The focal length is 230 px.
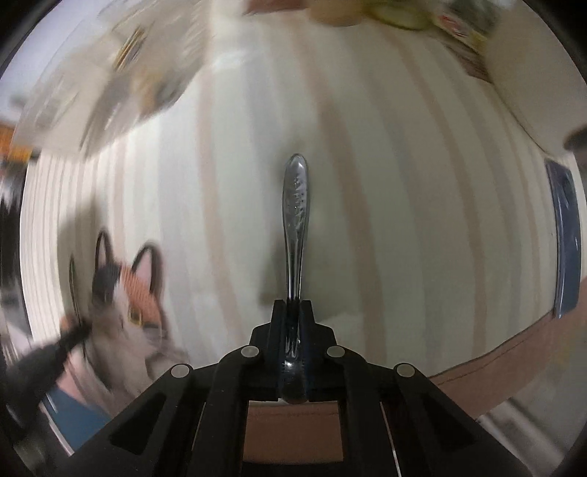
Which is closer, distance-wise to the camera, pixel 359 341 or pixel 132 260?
pixel 359 341

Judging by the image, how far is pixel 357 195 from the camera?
11.5 cm

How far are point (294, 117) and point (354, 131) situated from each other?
0.036 m

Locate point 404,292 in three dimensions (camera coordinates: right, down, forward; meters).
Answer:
(0.062, 0.027, 0.112)

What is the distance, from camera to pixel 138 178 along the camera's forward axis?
0.446 ft

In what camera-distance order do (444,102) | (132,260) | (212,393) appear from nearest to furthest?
1. (212,393)
2. (444,102)
3. (132,260)

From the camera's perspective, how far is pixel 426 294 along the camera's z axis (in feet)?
0.362

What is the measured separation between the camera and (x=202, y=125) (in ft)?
0.418

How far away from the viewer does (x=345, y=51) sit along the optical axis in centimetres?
11.2

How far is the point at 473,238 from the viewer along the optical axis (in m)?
0.105

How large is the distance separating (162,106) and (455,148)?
20.9cm

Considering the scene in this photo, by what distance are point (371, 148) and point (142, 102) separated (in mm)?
186

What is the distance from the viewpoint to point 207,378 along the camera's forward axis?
61mm

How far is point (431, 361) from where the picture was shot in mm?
109

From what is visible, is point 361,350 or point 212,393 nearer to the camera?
point 212,393

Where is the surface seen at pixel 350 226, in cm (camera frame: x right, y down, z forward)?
(3.1, -0.9, 11.6)

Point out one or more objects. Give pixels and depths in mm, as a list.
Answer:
- striped table [403, 184]: 111 mm

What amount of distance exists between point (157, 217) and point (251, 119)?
3.45 inches
